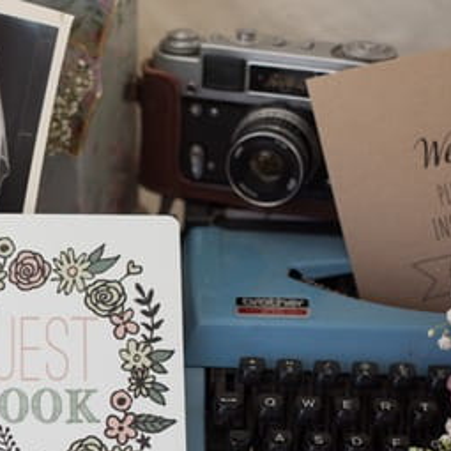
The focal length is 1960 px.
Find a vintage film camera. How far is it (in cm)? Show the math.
Location: (241, 119)
Edge pixels: (144, 137), (395, 55)
Size in pixels = sqrt((395 - 144)^2 + (137 - 55)^2) = 264 px
True size: about 15.0 cm
Depth = focal length * true size / size in pixels = 1960 * 15.0 / 264 = 111.4 cm
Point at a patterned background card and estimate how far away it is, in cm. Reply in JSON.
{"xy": [30, 412], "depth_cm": 98.8}
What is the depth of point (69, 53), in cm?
109.3
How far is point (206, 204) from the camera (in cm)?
116.3
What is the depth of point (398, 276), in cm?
107.1
